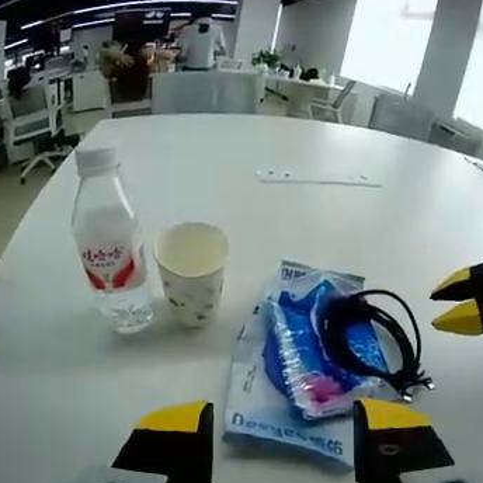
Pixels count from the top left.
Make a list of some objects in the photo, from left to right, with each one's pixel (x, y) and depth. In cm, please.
1. clear plastic bottle: [106, 229], 17.8 cm
2. gray office chair: [136, 108], 189.8 cm
3. white paper cup: [190, 257], 25.5 cm
4. gray office chair: [211, 91], 98.5 cm
5. white power strip: [264, 176], 56.1 cm
6. blue plastic package: [296, 362], 24.1 cm
7. gray office chair: [319, 110], 275.6 cm
8. black coiled cable: [339, 313], 28.0 cm
9. gray office chair: [395, 115], 209.2 cm
10. gray office chair: [441, 134], 194.6 cm

